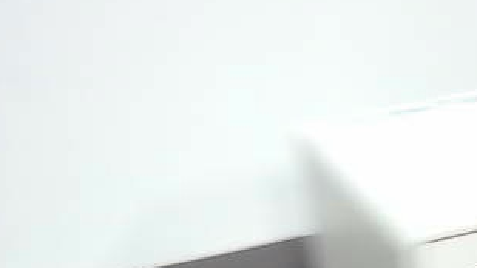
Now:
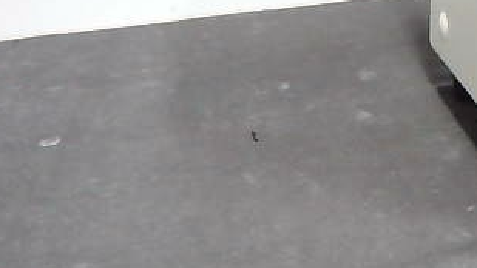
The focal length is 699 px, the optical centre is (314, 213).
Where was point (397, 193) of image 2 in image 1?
out of view
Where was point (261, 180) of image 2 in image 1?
out of view
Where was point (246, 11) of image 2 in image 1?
[161, 267]
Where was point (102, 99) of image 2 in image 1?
out of view
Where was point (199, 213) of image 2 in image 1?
out of view
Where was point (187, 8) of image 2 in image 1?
out of view
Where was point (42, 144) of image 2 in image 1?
out of view
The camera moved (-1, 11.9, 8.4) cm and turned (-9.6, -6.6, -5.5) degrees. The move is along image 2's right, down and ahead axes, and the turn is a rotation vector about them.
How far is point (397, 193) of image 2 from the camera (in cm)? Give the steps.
Match in image 1: out of view, so can't triangulate
Estimated depth: about 39.7 cm
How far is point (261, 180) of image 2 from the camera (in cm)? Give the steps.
Match in image 1: out of view, so can't triangulate
Estimated depth: about 42.1 cm
